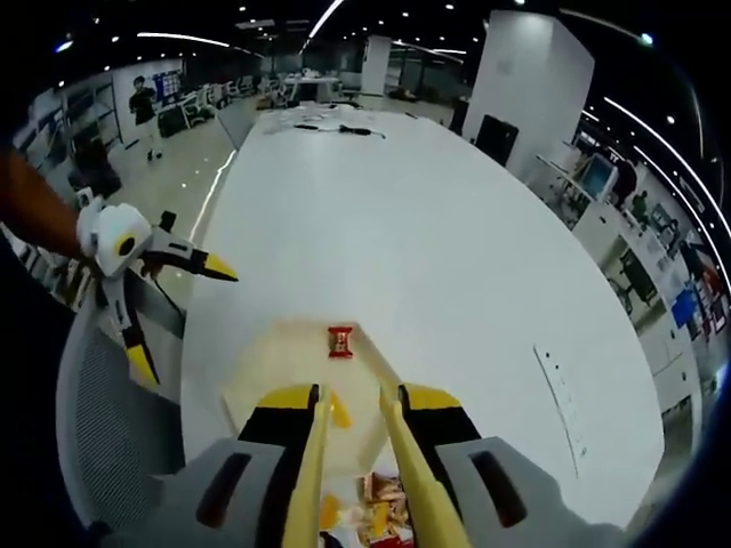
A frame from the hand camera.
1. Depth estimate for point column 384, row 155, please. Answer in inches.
About 30.5 in.
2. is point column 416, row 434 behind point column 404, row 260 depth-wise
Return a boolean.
False
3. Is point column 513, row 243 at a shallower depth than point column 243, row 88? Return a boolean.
True
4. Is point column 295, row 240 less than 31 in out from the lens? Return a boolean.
True
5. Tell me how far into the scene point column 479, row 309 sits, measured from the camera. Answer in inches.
About 15.4 in.
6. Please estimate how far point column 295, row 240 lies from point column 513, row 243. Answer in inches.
About 21.0 in.
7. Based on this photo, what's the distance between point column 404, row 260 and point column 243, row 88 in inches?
About 270.4 in.
